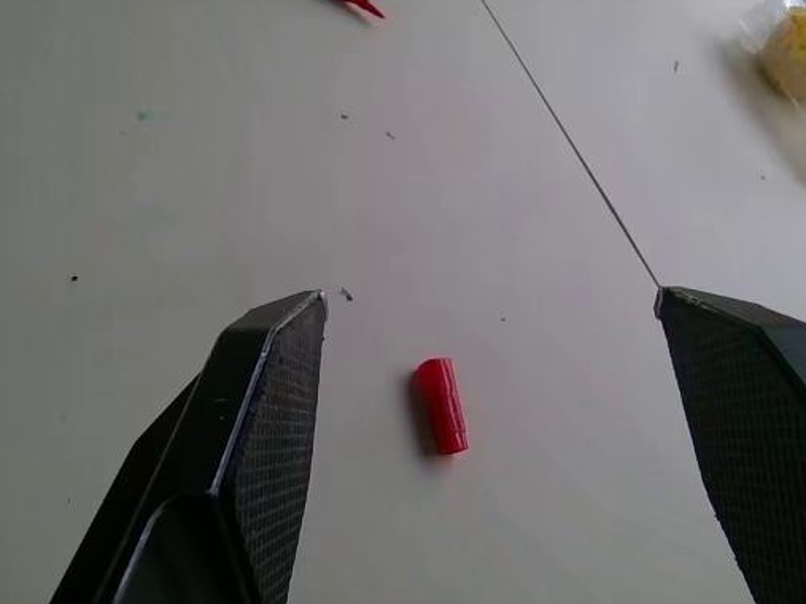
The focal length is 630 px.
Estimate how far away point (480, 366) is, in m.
0.231
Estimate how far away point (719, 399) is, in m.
0.082
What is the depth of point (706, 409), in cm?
8.6
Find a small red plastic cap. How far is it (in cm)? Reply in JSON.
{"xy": [434, 377], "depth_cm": 21.3}
